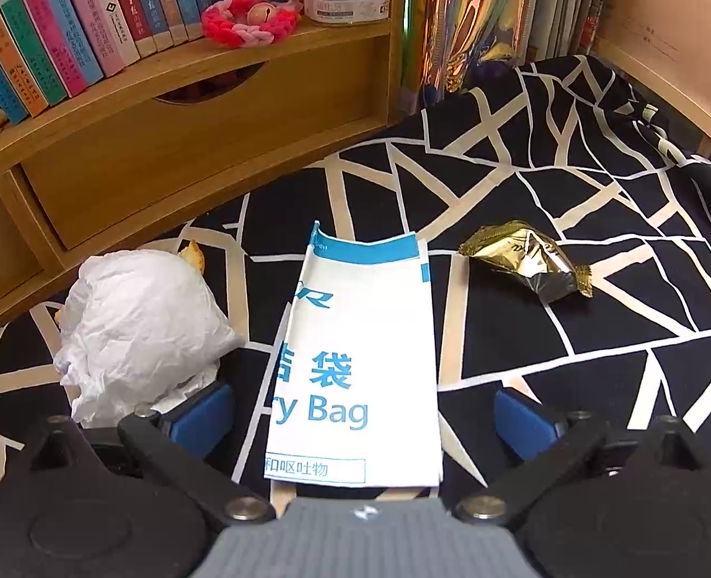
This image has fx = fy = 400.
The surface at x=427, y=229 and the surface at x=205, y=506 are 0.177 m apart.
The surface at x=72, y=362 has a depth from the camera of 0.116 m.
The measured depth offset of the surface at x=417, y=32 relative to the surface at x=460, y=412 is 0.076 m.
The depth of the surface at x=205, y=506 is 0.055 m.
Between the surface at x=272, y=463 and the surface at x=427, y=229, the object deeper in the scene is the surface at x=427, y=229.
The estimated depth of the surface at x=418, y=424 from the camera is 0.141 m.
